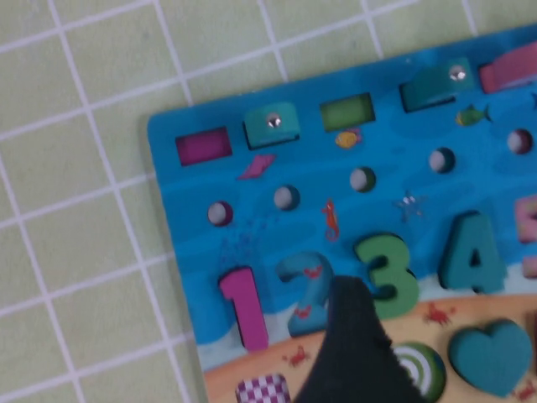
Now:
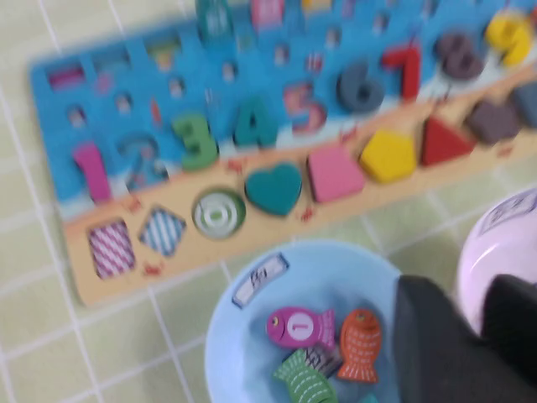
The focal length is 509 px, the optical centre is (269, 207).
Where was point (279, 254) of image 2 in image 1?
out of view
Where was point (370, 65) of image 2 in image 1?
out of view
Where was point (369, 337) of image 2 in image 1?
out of view
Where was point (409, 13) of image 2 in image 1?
out of view
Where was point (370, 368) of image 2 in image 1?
out of view
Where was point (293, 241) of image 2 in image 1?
out of view
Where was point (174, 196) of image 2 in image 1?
hidden
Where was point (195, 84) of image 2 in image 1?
[390, 180]
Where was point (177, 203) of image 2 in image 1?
hidden
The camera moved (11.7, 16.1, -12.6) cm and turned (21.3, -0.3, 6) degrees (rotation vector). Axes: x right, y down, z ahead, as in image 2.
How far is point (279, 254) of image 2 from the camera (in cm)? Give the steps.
Match in image 1: out of view, so can't triangulate
Depth ≈ 28.1 cm
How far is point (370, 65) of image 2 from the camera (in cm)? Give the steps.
Match in image 1: out of view, so can't triangulate
Depth ≈ 36.9 cm
